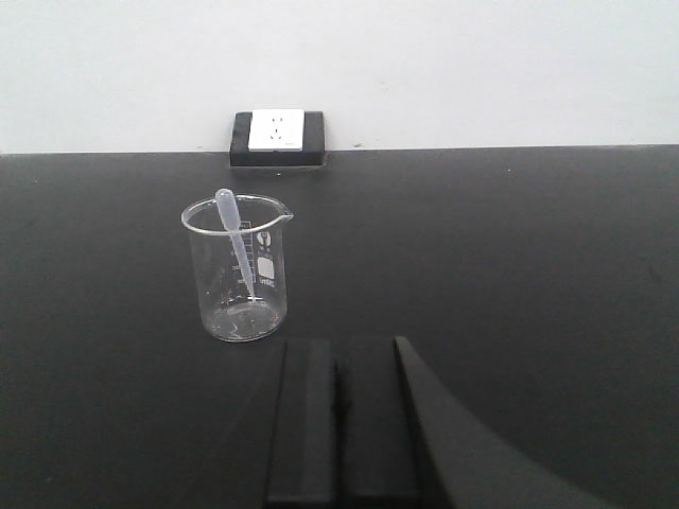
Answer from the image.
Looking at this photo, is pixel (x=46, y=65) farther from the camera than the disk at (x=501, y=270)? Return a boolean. I can't find the disk in this picture.
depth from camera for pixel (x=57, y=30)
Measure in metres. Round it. Somewhere near 0.83 m.
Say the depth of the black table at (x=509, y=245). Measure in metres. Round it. Its depth is about 0.56 m.
